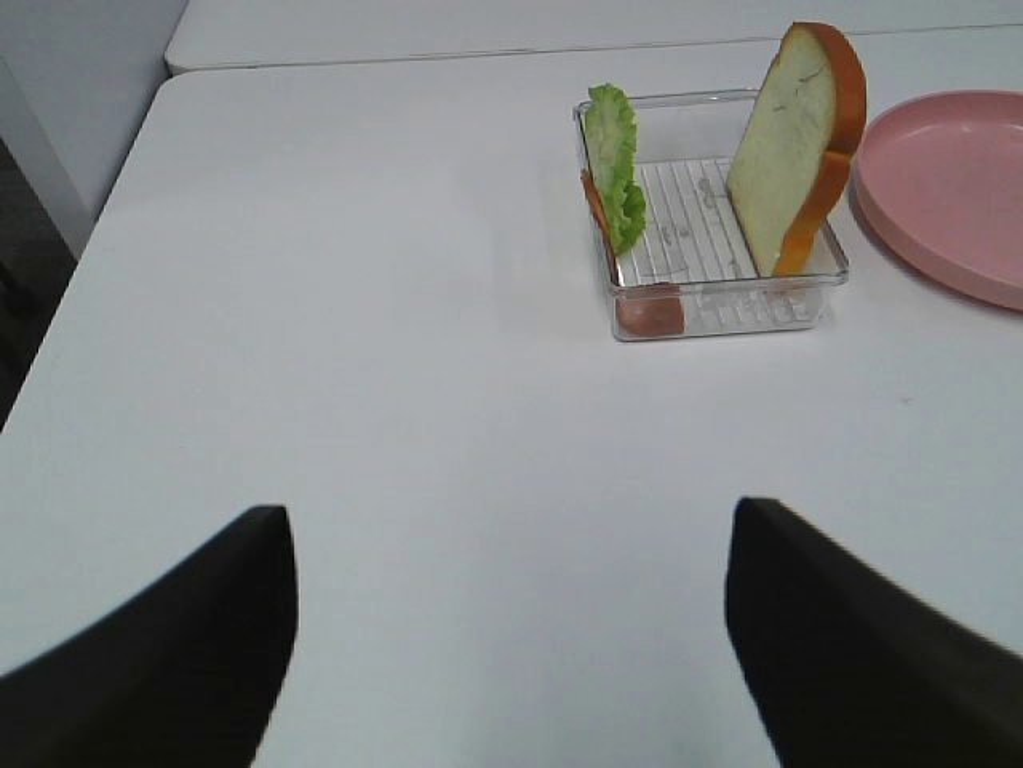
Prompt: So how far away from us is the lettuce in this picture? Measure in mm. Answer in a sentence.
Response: That's 483 millimeters.

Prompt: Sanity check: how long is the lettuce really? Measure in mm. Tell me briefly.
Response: close to 106 millimeters

